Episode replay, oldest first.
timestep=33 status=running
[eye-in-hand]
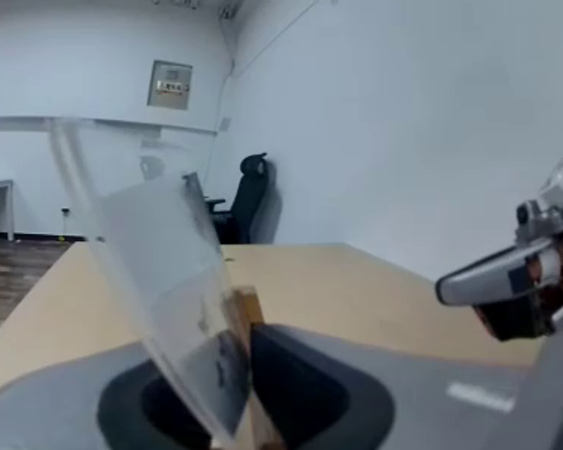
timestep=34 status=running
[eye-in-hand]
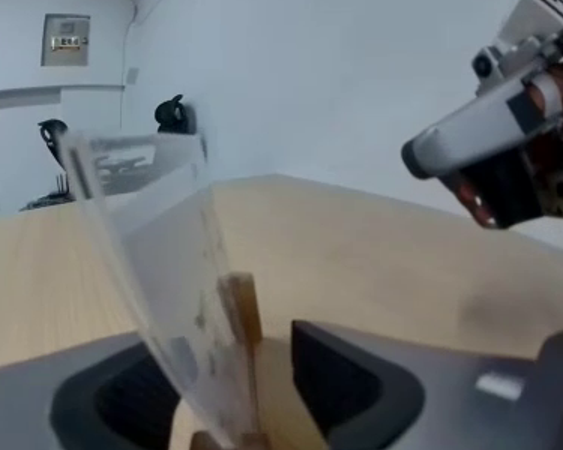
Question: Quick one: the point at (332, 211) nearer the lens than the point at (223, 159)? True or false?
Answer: True

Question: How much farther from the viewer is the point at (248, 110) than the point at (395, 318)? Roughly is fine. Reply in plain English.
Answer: Approximately 0.78 meters.

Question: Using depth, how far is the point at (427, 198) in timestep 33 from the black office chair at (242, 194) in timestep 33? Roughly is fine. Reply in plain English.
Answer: Estimated: 1.26 meters.

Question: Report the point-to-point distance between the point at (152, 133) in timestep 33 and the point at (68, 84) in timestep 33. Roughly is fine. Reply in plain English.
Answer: Roughly 1.17 meters in a straight line.

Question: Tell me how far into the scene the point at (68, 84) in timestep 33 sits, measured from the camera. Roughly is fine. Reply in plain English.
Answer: 1.53 meters.

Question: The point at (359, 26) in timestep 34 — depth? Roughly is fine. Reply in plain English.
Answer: Roughly 0.60 meters from the viewpoint.

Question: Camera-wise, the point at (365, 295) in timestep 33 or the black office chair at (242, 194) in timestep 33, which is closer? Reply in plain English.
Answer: Should be the point at (365, 295) in timestep 33.

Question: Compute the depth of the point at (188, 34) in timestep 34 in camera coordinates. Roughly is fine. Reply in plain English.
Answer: Close to 1.11 meters.

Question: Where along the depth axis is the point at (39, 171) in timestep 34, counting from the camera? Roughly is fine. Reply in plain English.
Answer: Roughly 1.46 meters from the viewpoint.

